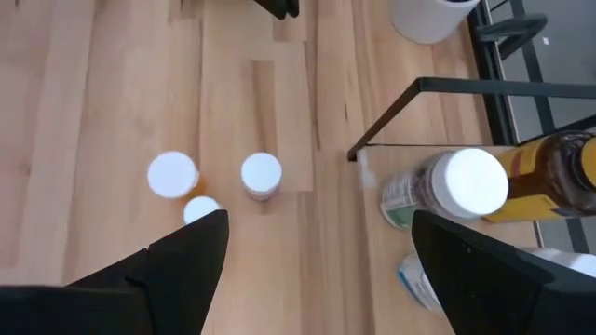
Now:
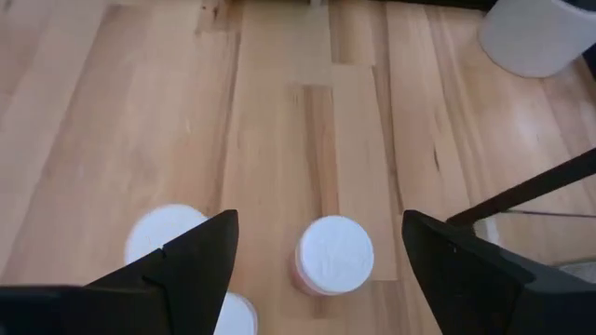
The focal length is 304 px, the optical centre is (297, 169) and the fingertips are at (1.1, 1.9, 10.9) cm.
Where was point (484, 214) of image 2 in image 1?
[358, 148]
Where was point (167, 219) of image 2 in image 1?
[166, 163]
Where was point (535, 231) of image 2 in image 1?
[390, 157]
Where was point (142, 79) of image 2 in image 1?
[134, 62]
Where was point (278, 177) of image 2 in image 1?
[237, 130]
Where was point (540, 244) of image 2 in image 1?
[391, 166]
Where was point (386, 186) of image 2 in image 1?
[309, 132]
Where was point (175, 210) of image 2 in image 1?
[171, 156]
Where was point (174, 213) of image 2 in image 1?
[170, 158]
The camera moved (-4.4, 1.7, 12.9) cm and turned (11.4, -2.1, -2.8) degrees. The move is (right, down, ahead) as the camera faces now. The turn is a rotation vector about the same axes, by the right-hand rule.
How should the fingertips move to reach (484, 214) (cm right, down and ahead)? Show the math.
Same point in image 1: (358, 148)
Lens distortion: small
With the camera's turn undone = (358, 148) rotated by (-11.4, 2.1, 2.8) degrees = (370, 212)
Parallax in x = 370 - 484 = -114 px
Pixels from centre = 370 - 297 = 73 px
Depth = (focal length * move right - pixels from centre * move ahead) / parallax = (304 * (-4.4) - 73 * 12.9) / (-114) = (-1337.6 - 941.7) / (-114) = -2279.3 / (-114) = 20.0 cm
Right of the camera: about 12.5 cm
Down from the camera: about 3.0 cm
From the fingertips = (right, down, depth) - fingertips = (12.5, 3.0, 20.0) - (1.1, 1.9, 10.9) = (11.4, 1.1, 9.1) cm
Would closing now pinch that exact spot? no
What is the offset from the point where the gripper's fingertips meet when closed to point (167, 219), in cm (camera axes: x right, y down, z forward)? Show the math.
Same point in image 1: (166, 163)
Lens distortion: small
With the camera's turn undone = (166, 163) rotated by (-11.4, 2.1, 2.8) degrees = (176, 218)
Parallax in x = 176 - 167 = 9 px, too small to triangulate
Depth by eye: about 16.0 cm
Right of the camera = (x - centre x) * depth / focal length = (167 - 297) * 16.0 / 304 = -6.8 cm
Down from the camera = (y - centre y) * depth / focal length = (219 - 169) * 16.0 / 304 = 2.6 cm
From the fingertips = (right, down, depth) - fingertips = (-6.8, 2.6, 16.0) - (1.1, 1.9, 10.9) = (-7.9, 0.7, 5.1) cm
Would closing now pinch that exact spot? no
